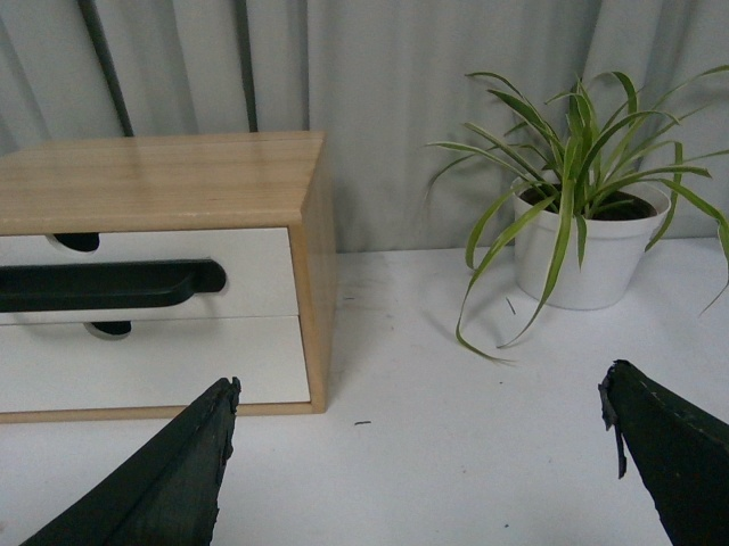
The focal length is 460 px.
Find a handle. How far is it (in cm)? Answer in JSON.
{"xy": [125, 284], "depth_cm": 32.9}
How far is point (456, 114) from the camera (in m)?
0.60
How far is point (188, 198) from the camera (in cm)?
35.5
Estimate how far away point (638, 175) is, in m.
0.48
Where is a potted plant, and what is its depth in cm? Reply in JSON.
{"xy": [581, 187], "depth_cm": 52.3}
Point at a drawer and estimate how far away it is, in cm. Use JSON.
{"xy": [59, 366], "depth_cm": 40.2}
